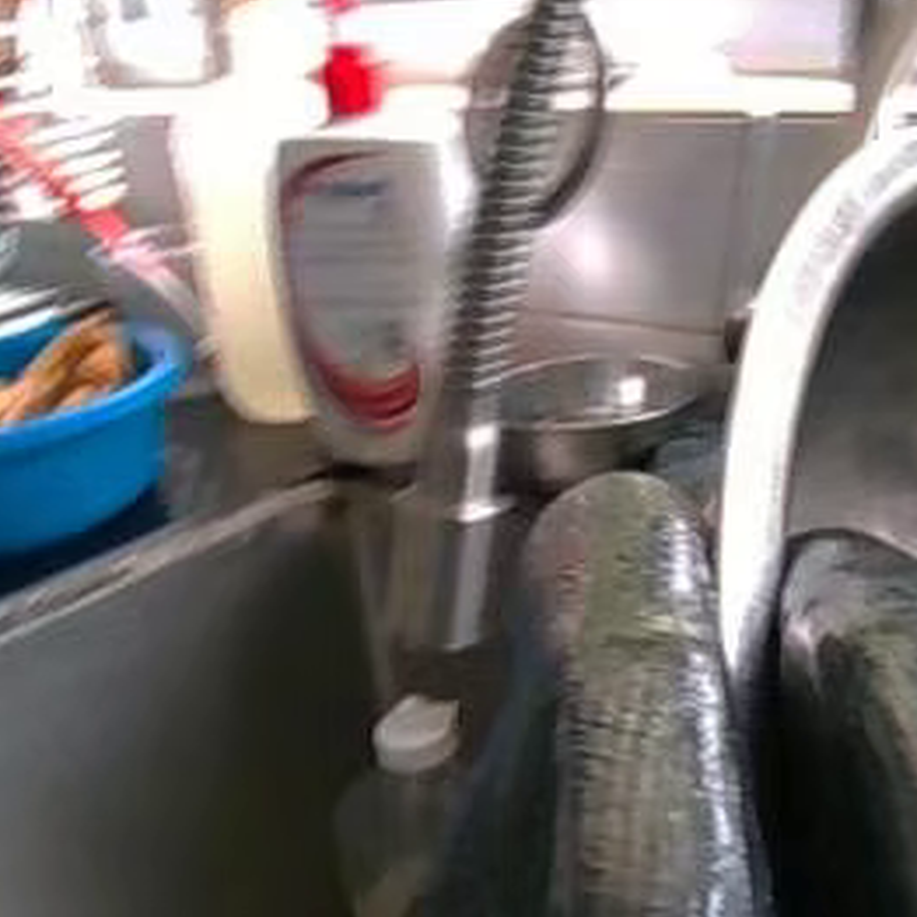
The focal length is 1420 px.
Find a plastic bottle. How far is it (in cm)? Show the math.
Location: (369, 201)
Opposite edges: (371, 54), (371, 463)
Size in the image = 463 - 54 = 409 px
Actual size ≈ 15.8 cm
Depth = focal length × actual size / size in the image = 1420 × 15.8 / 409 = 54.9 cm
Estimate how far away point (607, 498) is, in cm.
8.9
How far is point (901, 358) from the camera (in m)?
0.167
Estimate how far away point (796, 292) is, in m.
0.111
